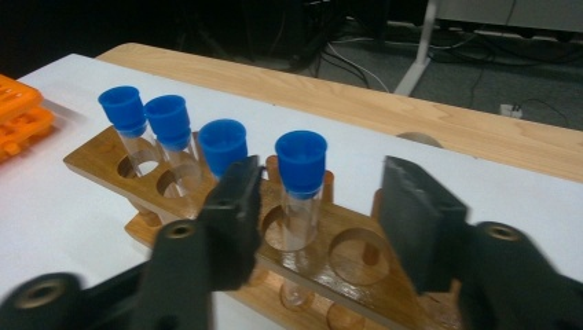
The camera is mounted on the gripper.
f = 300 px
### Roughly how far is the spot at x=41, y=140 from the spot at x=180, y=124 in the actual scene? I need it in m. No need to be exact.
0.31m

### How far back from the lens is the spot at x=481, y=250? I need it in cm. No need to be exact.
6cm

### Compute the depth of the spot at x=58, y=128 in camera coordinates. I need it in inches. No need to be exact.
13in

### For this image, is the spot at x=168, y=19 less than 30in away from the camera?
no

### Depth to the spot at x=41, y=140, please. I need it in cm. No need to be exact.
33cm

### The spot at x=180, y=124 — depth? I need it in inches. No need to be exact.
5in

